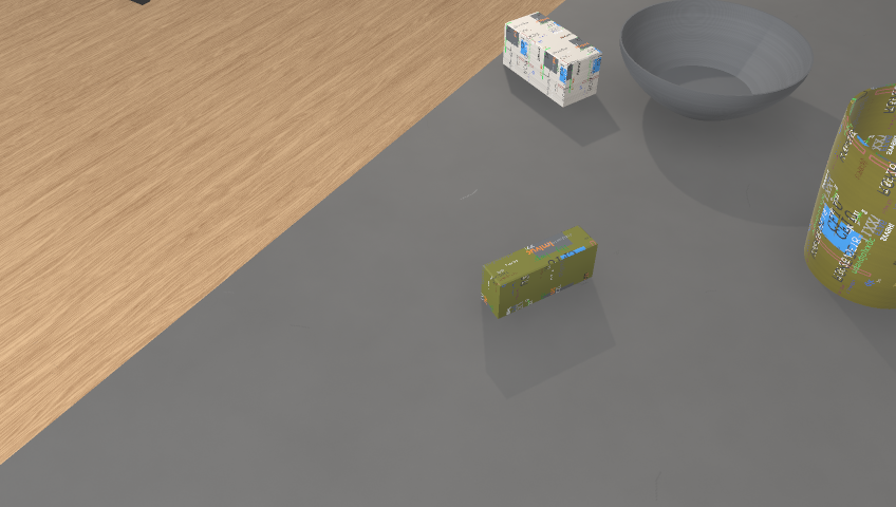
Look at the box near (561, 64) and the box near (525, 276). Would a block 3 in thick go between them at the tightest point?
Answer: Yes
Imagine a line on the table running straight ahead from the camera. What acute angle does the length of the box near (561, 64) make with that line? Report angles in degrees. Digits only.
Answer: 34
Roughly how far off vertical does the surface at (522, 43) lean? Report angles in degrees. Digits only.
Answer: 0
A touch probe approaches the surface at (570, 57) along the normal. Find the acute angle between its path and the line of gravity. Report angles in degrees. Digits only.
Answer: 1
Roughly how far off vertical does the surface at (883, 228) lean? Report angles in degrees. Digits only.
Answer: 4
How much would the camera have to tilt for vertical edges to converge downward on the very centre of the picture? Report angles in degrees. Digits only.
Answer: 45
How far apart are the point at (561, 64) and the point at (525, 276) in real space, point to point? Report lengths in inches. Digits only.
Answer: 9
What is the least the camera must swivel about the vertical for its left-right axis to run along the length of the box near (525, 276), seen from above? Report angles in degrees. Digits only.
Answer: 30
